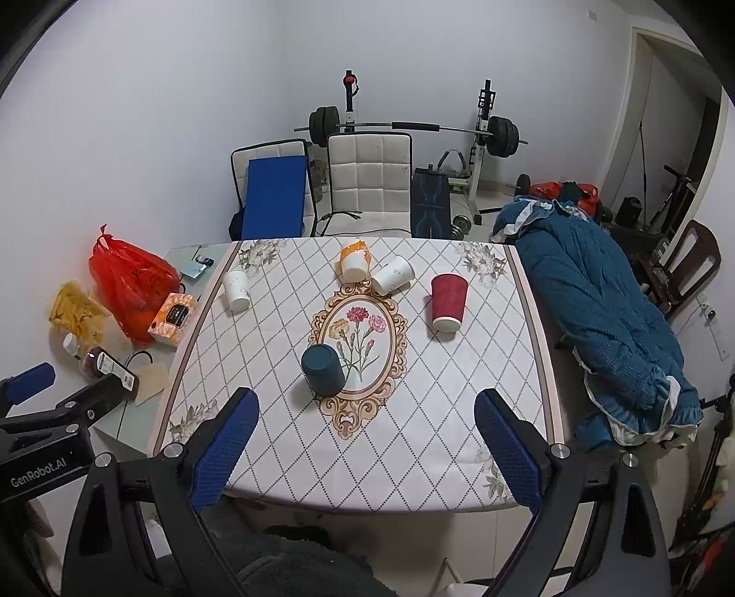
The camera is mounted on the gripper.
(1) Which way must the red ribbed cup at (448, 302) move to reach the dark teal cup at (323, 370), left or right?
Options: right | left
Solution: left
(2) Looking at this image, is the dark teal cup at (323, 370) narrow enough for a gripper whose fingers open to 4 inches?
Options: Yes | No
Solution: Yes
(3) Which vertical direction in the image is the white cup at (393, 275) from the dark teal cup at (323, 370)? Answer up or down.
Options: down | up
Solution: up
